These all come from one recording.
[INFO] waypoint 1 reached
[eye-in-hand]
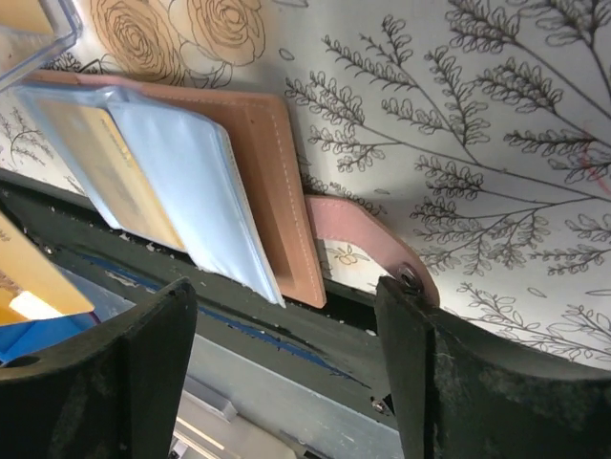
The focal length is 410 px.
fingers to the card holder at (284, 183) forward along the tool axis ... 23 millimeters
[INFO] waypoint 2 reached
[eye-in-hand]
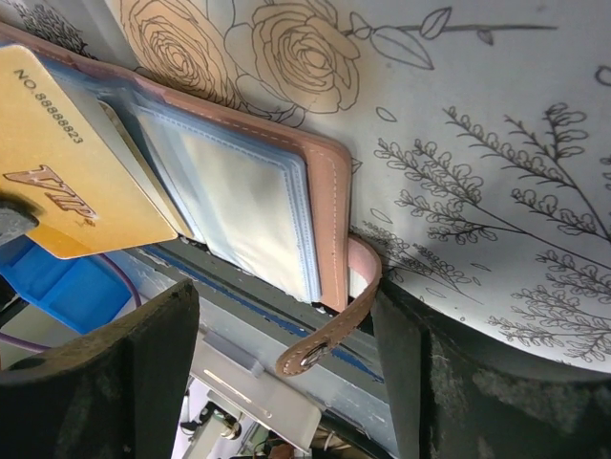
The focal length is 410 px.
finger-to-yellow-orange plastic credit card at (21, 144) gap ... 94 millimeters
